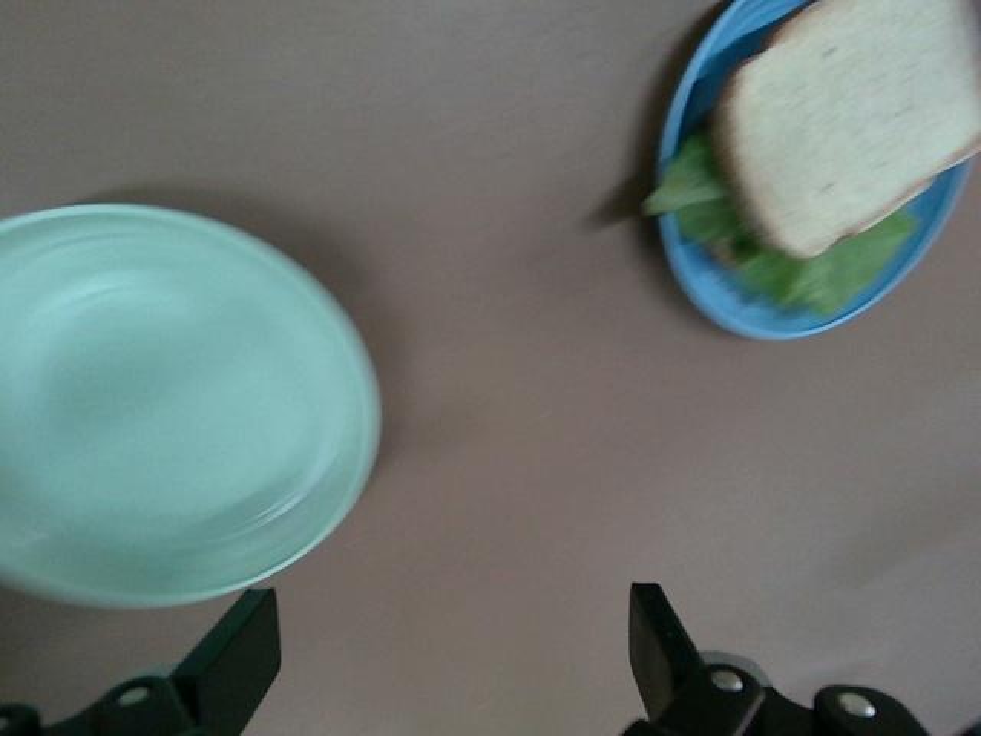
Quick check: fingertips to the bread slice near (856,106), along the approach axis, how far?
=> Around 5.0 inches
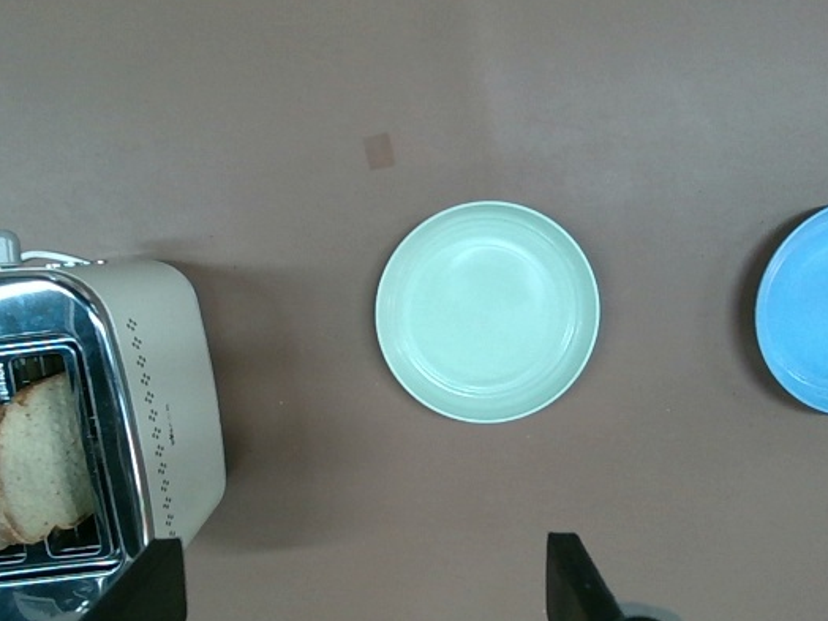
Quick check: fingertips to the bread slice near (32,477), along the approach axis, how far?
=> Around 8.5 inches
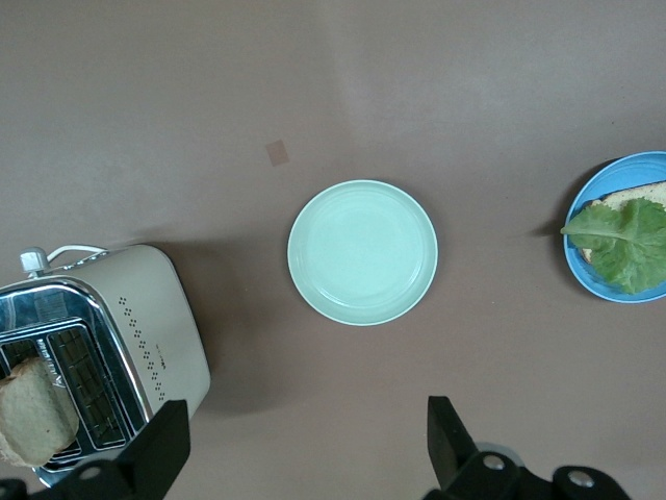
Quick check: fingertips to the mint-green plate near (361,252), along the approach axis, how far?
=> Around 15.4 inches
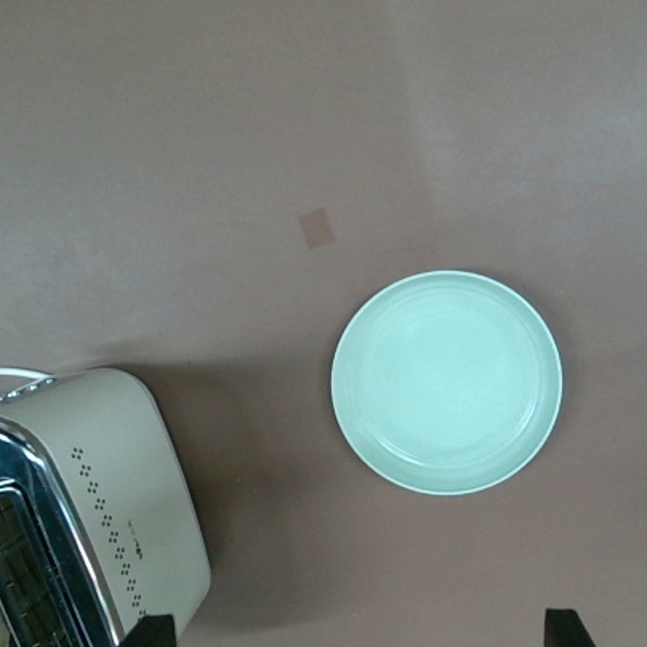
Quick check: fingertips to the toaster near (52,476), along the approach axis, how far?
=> Around 9.4 inches
